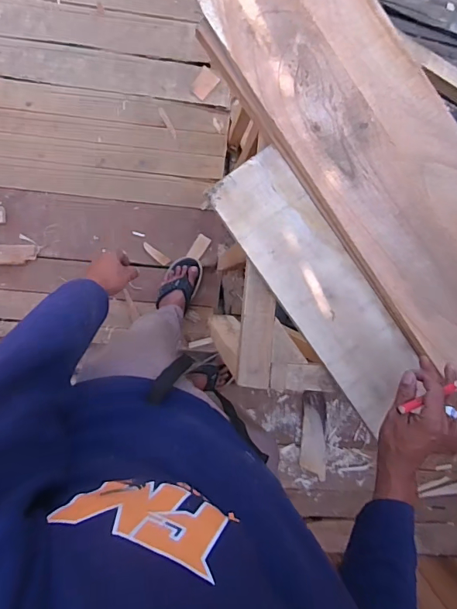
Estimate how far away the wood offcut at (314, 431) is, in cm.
144.8
